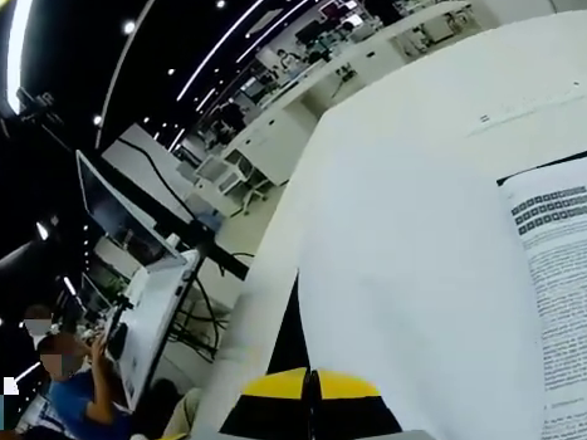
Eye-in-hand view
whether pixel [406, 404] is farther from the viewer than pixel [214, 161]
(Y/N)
N.
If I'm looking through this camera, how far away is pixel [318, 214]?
Approx. 465 mm.
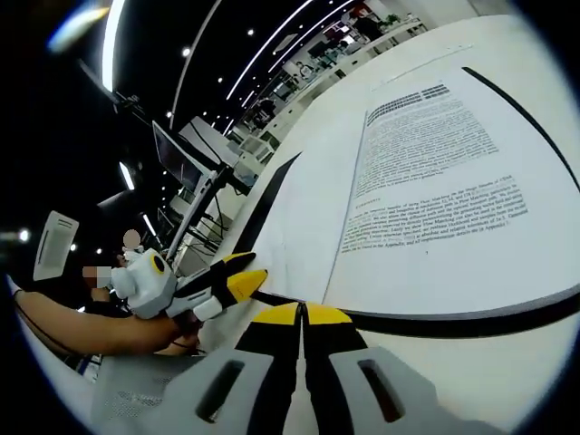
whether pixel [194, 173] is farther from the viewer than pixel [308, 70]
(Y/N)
N.
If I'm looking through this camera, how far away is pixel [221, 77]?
Approx. 3561 mm.
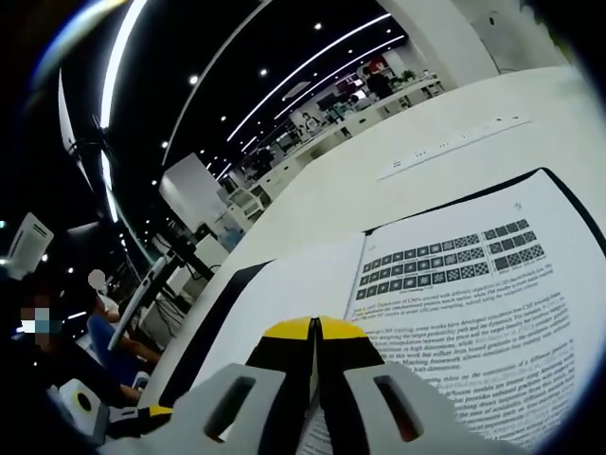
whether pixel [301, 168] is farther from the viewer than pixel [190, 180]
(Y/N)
N.
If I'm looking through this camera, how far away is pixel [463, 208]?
Approx. 127 mm.
